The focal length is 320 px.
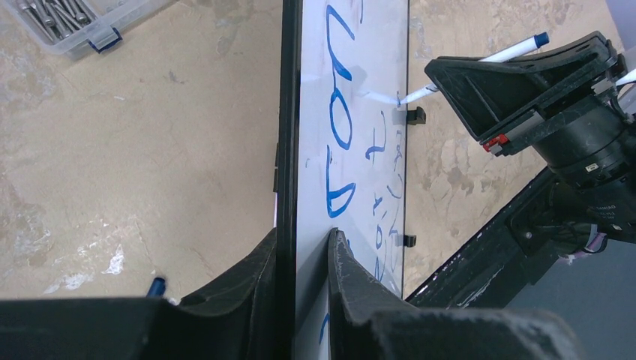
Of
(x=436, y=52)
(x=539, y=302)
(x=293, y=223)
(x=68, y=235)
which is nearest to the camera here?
(x=293, y=223)

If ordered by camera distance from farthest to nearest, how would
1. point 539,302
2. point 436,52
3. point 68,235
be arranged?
point 539,302 → point 436,52 → point 68,235

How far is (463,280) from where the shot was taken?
17.21 inches

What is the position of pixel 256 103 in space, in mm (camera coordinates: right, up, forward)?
(-72, 86, 346)

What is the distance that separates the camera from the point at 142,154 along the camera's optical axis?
1.031 ft

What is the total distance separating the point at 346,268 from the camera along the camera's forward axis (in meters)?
0.10

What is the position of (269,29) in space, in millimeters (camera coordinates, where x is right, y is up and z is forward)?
(-58, 166, 349)

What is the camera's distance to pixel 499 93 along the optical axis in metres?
0.26

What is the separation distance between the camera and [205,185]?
1.092 feet

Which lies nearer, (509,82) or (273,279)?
(273,279)

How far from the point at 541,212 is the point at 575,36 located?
0.28 m

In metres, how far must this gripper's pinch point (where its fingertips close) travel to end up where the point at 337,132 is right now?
0.05

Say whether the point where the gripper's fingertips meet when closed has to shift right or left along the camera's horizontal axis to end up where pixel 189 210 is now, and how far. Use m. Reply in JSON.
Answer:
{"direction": "left", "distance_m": 0.129}

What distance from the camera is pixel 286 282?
0.10 meters

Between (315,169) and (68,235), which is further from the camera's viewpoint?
(68,235)

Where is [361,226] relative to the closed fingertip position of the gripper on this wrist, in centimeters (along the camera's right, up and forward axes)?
(3.1, -0.1, 4.3)

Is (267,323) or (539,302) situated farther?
(539,302)

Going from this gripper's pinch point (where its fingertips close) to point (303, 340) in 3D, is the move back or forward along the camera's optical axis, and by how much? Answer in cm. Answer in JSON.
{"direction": "back", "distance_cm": 4.0}

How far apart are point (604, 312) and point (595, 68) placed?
1.697 feet

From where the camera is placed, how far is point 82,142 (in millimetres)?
298

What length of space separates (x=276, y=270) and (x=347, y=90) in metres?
0.10

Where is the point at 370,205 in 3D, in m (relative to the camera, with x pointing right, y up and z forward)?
(0.031, -0.015, 0.210)

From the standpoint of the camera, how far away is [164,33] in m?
0.32

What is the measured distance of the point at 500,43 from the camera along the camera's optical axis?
45.2 cm

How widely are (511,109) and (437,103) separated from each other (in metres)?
0.17

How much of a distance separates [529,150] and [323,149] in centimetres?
46.2

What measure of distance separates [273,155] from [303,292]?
0.26m
